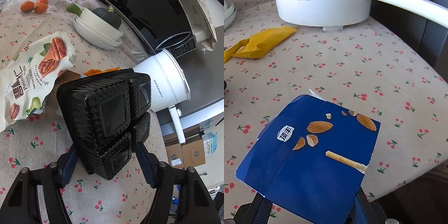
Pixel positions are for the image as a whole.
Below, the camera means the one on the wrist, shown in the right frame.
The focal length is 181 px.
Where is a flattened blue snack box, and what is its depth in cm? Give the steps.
Pixel: (310, 153)
Opposite edges: (261, 131), (362, 180)
Apparent size = √((362 − 261)² + (180 − 131)²) = 112 px
Real size ≈ 6.9 cm
Depth = focal length × real size ÷ apparent size = 181 × 6.9 ÷ 112 = 11.2 cm
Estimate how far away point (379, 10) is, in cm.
45.7
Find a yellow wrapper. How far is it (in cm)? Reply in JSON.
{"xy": [265, 42], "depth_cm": 28.3}
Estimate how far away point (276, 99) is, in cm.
23.3
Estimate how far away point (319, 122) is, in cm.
12.0
